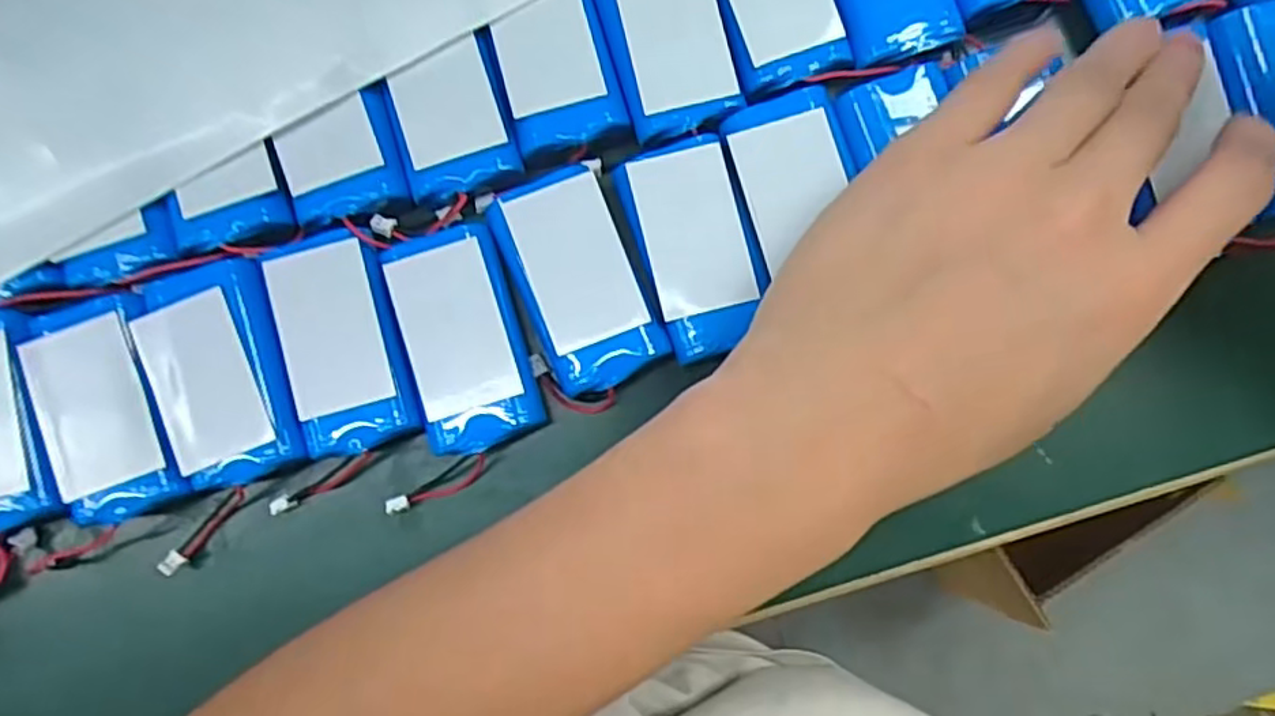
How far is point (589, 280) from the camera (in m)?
0.246
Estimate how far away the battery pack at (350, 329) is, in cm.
25.0
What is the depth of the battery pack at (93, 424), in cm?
24.7
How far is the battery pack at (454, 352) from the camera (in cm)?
25.2
